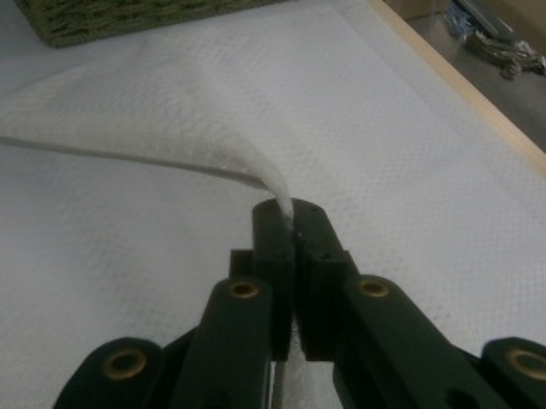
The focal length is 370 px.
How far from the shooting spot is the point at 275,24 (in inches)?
13.30

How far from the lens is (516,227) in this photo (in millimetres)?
306

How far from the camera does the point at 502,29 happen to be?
1.64 meters

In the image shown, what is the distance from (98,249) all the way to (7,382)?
0.228 feet

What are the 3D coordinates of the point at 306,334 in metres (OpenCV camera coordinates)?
(0.007, 0.028, 0.079)

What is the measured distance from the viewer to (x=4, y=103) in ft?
0.67

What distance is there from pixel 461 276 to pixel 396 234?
53 millimetres

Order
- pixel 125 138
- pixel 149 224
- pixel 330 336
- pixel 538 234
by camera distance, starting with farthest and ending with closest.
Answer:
pixel 538 234, pixel 149 224, pixel 125 138, pixel 330 336

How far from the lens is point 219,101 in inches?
10.70

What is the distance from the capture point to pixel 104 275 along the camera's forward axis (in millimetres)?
187

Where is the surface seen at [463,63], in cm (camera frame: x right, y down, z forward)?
(78.7, -58.5, 158.2)

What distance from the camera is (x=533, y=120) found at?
1522 mm

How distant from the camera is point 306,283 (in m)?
0.08

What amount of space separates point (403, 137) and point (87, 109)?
24.3 centimetres

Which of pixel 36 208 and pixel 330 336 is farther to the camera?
pixel 36 208

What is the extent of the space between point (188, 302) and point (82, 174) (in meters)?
0.10

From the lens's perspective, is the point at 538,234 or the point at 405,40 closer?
the point at 538,234
